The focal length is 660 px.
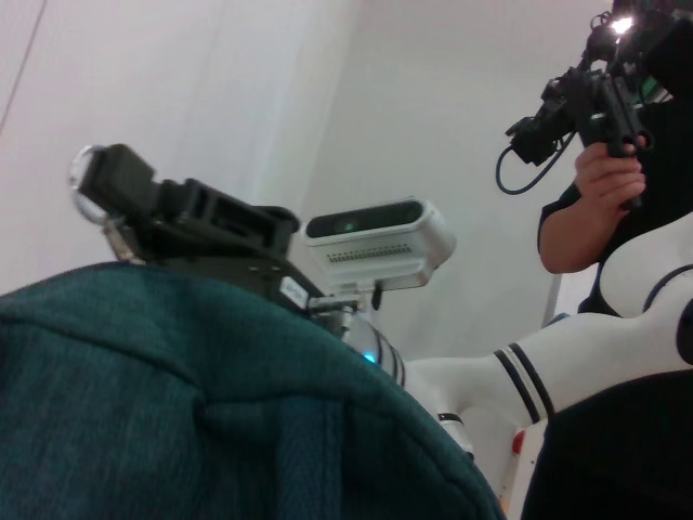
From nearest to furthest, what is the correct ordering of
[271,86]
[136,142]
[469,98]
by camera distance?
[136,142]
[271,86]
[469,98]

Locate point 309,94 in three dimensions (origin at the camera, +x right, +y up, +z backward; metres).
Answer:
(-0.063, 0.343, -1.347)

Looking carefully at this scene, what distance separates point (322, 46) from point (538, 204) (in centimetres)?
59.0

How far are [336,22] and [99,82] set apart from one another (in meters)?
0.822

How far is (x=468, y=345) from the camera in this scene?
144.1 centimetres

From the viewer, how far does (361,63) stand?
155.3 cm

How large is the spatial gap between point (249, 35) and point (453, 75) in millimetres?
677

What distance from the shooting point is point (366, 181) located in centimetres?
150.3

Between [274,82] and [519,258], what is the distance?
2.225 ft

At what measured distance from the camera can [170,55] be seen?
0.802 meters

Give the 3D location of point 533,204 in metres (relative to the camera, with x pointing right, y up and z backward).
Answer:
(0.434, 0.132, -1.488)

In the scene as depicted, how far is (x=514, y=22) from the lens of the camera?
155.7cm

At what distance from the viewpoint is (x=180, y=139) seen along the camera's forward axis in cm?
87.9

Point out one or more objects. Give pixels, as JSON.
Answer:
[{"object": "bag", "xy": [164, 412]}]

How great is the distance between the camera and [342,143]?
4.985ft

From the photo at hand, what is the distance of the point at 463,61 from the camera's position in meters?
1.546

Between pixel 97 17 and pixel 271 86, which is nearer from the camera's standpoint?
pixel 97 17

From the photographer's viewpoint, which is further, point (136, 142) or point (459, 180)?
point (459, 180)
